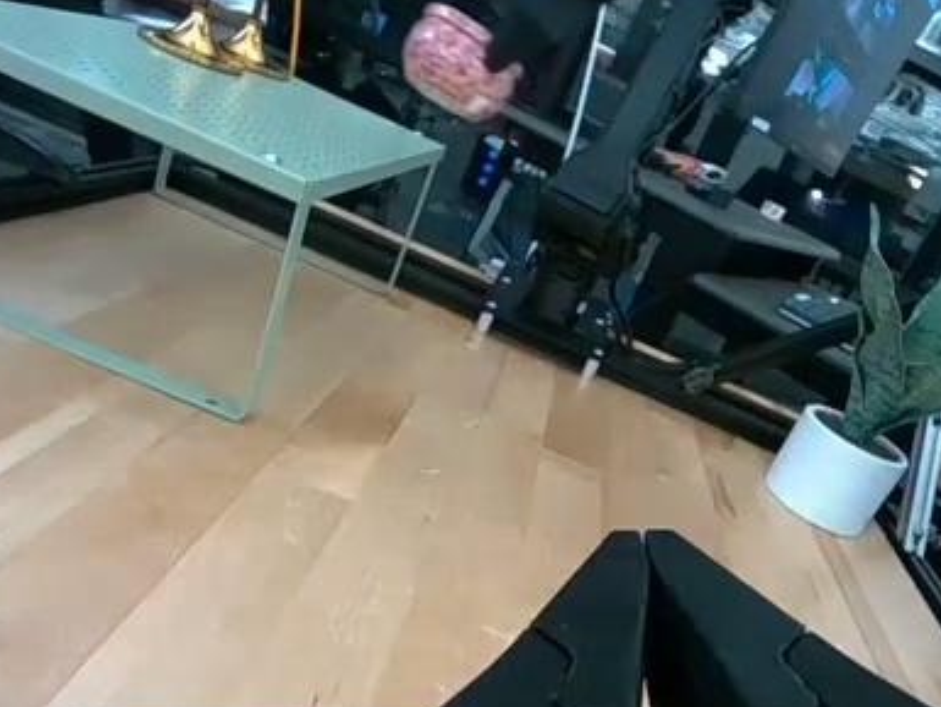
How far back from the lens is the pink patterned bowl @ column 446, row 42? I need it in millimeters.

432 mm

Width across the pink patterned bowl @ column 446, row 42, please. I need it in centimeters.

6.2 cm

